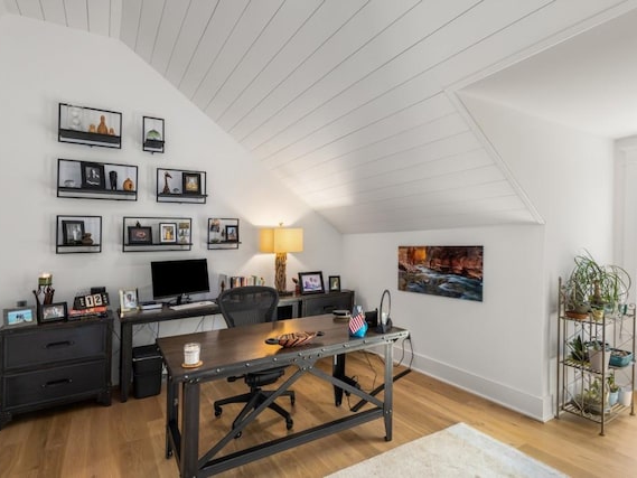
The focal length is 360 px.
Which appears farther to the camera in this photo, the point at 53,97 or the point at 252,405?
the point at 53,97

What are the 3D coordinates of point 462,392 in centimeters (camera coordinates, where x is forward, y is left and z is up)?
(328, -128, -137)

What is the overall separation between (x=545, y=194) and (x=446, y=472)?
2046mm

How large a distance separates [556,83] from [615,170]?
1.92 metres

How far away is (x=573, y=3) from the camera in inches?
57.3

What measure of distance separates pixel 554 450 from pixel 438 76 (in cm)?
243

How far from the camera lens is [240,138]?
3.91 metres

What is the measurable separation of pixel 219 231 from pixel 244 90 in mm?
1504

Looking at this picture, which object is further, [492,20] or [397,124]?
[397,124]

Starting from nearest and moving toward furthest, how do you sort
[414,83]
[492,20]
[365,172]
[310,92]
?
[492,20] → [414,83] → [310,92] → [365,172]

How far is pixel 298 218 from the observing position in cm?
448

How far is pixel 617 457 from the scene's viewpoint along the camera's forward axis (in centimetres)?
233

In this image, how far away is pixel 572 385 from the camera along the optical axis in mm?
3089

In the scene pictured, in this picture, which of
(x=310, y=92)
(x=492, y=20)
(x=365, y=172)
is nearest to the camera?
(x=492, y=20)

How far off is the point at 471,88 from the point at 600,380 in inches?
95.0

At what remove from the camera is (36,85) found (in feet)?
9.90

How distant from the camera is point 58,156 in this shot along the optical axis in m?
3.11

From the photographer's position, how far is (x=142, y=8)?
275 centimetres

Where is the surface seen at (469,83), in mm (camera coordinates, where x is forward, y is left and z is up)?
(1974, -807, 834)

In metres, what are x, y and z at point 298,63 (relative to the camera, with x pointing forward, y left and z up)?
(2.44, 0.14, 1.18)

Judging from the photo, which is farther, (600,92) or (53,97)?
(53,97)

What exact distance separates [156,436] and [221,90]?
283cm

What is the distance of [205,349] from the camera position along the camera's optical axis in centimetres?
202
